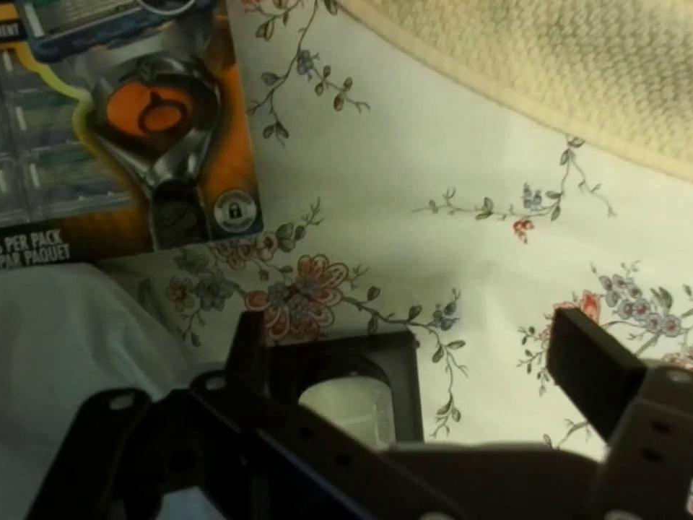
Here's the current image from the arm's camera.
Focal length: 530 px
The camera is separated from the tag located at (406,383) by 0.209 metres.
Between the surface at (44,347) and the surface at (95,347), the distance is 0.014 metres.
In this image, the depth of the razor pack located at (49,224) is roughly 0.163 metres.
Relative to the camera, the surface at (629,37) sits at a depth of 0.196 metres.
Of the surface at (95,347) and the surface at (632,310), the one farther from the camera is the surface at (632,310).
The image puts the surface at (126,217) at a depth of 0.167 metres.
